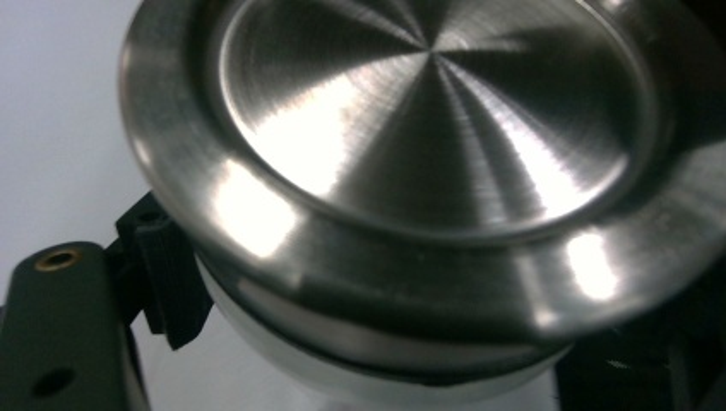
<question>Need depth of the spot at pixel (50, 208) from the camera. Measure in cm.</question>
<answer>~22.4 cm</answer>
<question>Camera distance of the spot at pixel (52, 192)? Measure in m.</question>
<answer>~0.230 m</answer>
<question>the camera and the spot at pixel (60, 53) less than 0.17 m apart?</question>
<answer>no</answer>
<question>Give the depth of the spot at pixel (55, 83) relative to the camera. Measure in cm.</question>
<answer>~28.2 cm</answer>
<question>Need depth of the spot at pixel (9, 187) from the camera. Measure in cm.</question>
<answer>~23.0 cm</answer>
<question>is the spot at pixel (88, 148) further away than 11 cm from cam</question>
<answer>yes</answer>
